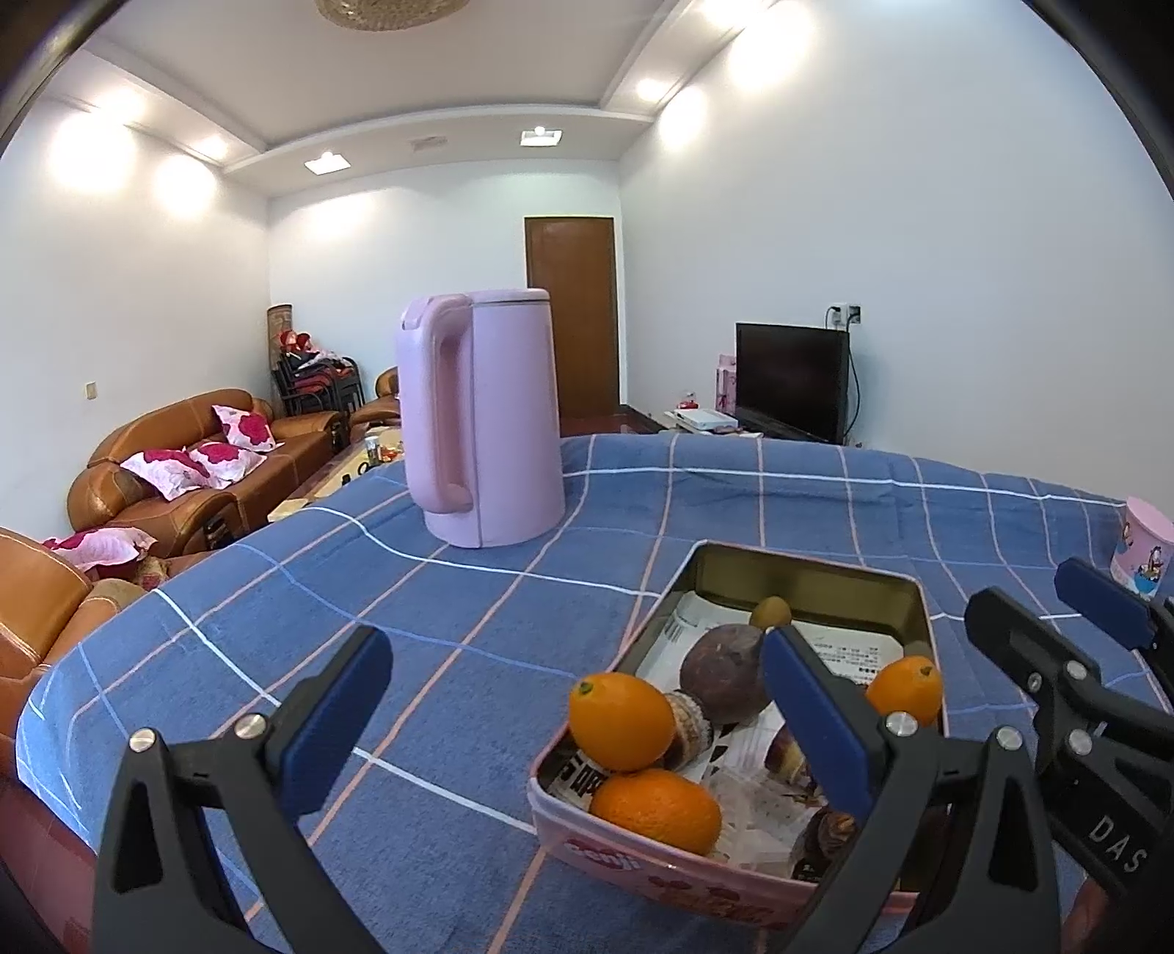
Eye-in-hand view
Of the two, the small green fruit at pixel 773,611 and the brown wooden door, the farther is the brown wooden door.
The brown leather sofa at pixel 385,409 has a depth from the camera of 315 centimeters.
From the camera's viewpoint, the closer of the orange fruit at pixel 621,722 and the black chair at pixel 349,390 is the orange fruit.
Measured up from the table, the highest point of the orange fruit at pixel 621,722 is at 6 centimeters.
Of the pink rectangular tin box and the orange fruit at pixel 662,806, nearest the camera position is the orange fruit.
